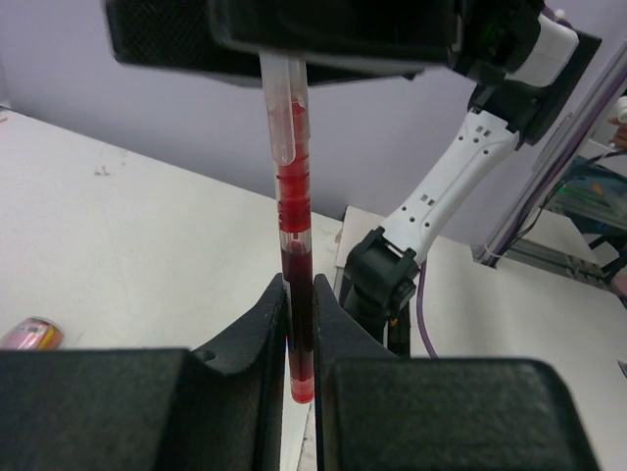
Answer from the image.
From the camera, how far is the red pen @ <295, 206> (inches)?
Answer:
About 4.2 in.
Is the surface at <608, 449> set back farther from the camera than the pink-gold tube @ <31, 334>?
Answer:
Yes.
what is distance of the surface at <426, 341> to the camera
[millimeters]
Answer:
About 539 mm.
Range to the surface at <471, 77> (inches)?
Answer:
About 10.0 in.
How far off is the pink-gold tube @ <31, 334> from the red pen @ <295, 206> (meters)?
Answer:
About 0.392 m.
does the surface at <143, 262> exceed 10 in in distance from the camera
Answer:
Yes.
